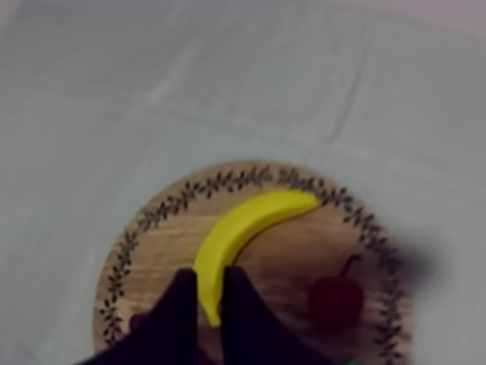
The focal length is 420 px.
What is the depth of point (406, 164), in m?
0.381
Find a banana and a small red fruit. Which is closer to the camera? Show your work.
Banana: pixel (267, 208), depth ≈ 36.9 cm
Small red fruit: pixel (335, 291), depth ≈ 31.9 cm
Comparison: 31.9 < 36.9
Closer: small red fruit
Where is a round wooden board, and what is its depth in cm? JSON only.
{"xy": [297, 253], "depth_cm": 38.1}
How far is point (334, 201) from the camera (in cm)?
37.9
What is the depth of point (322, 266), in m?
0.369
